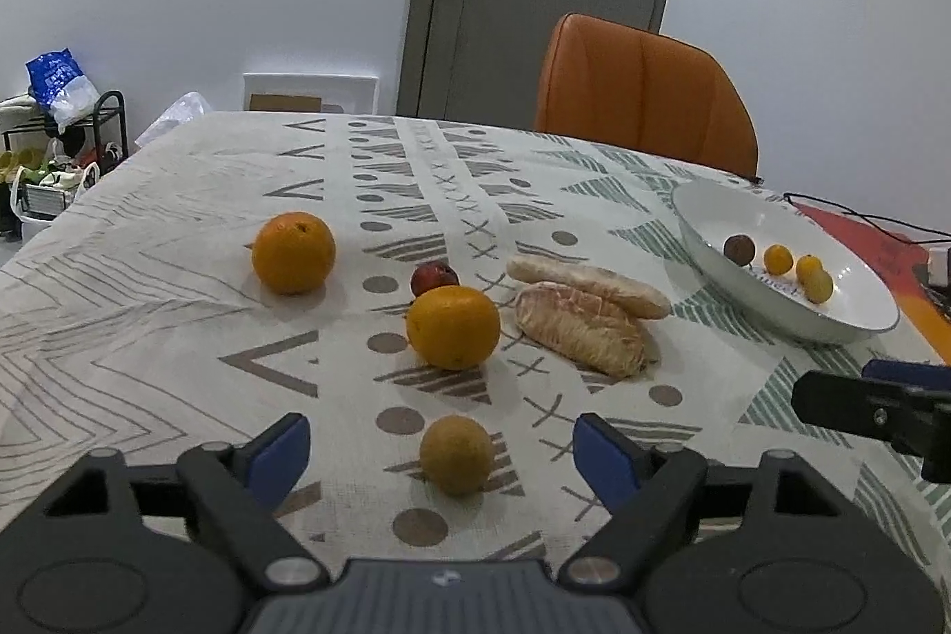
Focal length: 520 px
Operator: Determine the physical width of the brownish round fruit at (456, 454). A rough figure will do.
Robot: Around 1 inch.
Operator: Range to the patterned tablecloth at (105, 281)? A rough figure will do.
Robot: Around 9 inches.
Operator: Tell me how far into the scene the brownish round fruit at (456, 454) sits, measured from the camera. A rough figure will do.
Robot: Around 6 inches.
